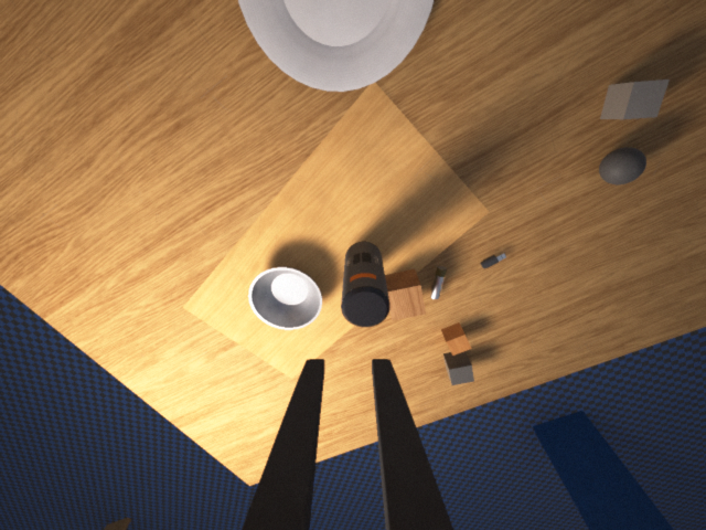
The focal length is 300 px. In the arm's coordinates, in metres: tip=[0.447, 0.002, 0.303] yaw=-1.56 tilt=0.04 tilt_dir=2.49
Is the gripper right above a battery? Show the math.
Battery: pixel (438, 282)
Where the gripper would land: (355, 173)
Offset right in the image ≈ 0.125 m
Offset up in the image ≈ -0.151 m
Image right, in the arm's axes = (cos(yaw), sin(yaw)) = (cos(-1.56), sin(-1.56)) = (0.011, -1.000)
Image up, in the arm's axes = (-sin(yaw), cos(yaw)) = (1.000, 0.011)
Move = offset right × image right + offset up × image up = 0.125 × (0.011, -1.000) + (-0.151) × (1.000, 0.011) = (-0.150, -0.127) m
Target = tip + move = (0.447, 0.002) + (-0.150, -0.127) = (0.297, -0.125) m
Distance to move = √((-0.150)² + (-0.127)²) = 0.197 m
Lined up (within 0.02 m)? 0.197 ≥ 0.02, so no
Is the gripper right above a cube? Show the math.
Cube: pixel (456, 339)
Where the gripper would land: (355, 173)
Offset right in the image ≈ 0.161 m
Offset up in the image ≈ -0.243 m
Image right, in the arm's axes = (cos(yaw), sin(yaw)) = (cos(-1.56), sin(-1.56)) = (0.011, -1.000)
Image up, in the arm's axes = (-sin(yaw), cos(yaw)) = (1.000, 0.011)
Move = offset right × image right + offset up × image up = 0.161 × (0.011, -1.000) + (-0.243) × (1.000, 0.011) = (-0.241, -0.164) m
Target = tip + move = (0.447, 0.002) + (-0.241, -0.164) = (0.206, -0.162) m
Distance to move = √((-0.241)² + (-0.164)²) = 0.292 m
Lined up (within 0.02 m)? 0.292 ≥ 0.02, so no
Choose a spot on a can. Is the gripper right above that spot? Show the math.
Can: pixel (364, 286)
Where the gripper would land: (355, 173)
Offset right in the image ≈ 0.012 m
Offset up in the image ≈ -0.092 m
Image right, in the arm's axes = (cos(yaw), sin(yaw)) = (cos(-1.56), sin(-1.56)) = (0.011, -1.000)
Image up, in the arm's axes = (-sin(yaw), cos(yaw)) = (1.000, 0.011)
Move = offset right × image right + offset up × image up = 0.012 × (0.011, -1.000) + (-0.092) × (1.000, 0.011) = (-0.092, -0.013) m
Target = tip + move = (0.447, 0.002) + (-0.092, -0.013) = (0.355, -0.011) m
Distance to move = √((-0.092)² + (-0.013)²) = 0.093 m
Lined up (within 0.02 m)? 0.093 ≥ 0.02, so no
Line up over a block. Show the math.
Block: pixel (405, 295)
Where the gripper would land: (355, 173)
Offset right in the image ≈ 0.071 m
Offset up in the image ≈ -0.153 m
Image right, in the arm's axes = (cos(yaw), sin(yaw)) = (cos(-1.56), sin(-1.56)) = (0.011, -1.000)
Image up, in the arm's axes = (-sin(yaw), cos(yaw)) = (1.000, 0.011)
Move = offset right × image right + offset up × image up = 0.071 × (0.011, -1.000) + (-0.153) × (1.000, 0.011) = (-0.152, -0.073) m
Target = tip + move = (0.447, 0.002) + (-0.152, -0.073) = (0.295, -0.071) m
Distance to move = √((-0.152)² + (-0.073)²) = 0.169 m
Lined up before moving (within 0.02 m)? 0.169 ≥ 0.02, so no
